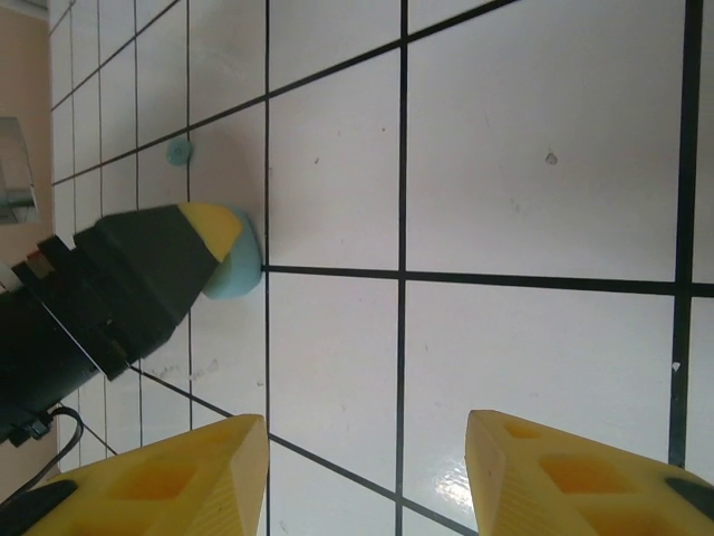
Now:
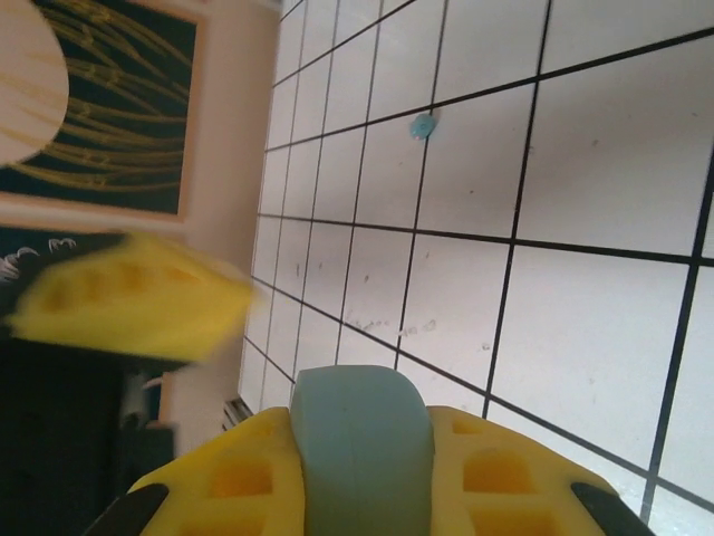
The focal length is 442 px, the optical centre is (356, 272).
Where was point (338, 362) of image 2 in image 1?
[142, 416]
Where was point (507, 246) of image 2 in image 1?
[263, 274]
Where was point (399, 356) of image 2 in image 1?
[193, 403]
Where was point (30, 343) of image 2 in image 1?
out of view
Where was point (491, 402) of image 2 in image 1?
[271, 442]
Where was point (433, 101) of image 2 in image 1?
[188, 122]
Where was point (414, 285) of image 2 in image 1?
[195, 323]
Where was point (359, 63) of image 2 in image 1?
[124, 83]
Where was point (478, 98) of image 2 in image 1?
[223, 119]
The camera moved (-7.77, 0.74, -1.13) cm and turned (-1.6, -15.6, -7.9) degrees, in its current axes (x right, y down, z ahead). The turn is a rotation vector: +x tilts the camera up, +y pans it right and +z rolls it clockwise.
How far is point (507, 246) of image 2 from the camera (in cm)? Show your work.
In image 1: (263, 274)
Lens distortion: small
With the camera's turn undone = (263, 274) rotated by (1.6, 15.6, 7.9) degrees = (386, 257)
Disparity in x = 386 - 507 = -121 px
Pixels from centre = 386 - 356 = 30 px
Depth = (focal length * move right - pixels from centre * move ahead) / disparity = (442 * (-7.77) - 30 * (-1.13)) / (-121) = (-3434.34 - (-33.9)) / (-121) = -3400.44 / (-121) = 28.1 cm
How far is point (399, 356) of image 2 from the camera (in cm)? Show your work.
In image 1: (193, 403)
Lens distortion: small
With the camera's turn undone = (193, 403) rotated by (1.6, 15.6, 7.9) degrees = (306, 368)
Disparity in x = 306 - 399 = -93 px
Pixels from centre = 306 - 356 = -50 px
Depth = (focal length * move right - pixels from centre * move ahead) / disparity = (442 * (-7.77) - (-50) * (-1.13)) / (-93) = (-3434.34 - 56.5) / (-93) = -3490.84 / (-93) = 37.5 cm
